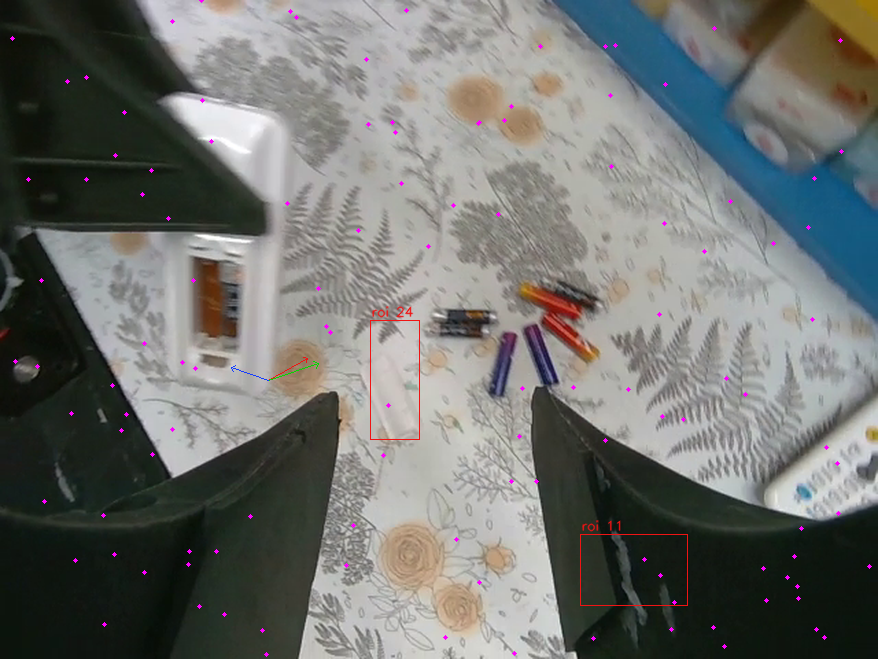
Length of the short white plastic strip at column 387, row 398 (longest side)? ~0.059 metres
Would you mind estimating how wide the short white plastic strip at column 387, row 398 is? ~0.023 metres
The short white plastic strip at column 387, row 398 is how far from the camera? ~0.364 metres
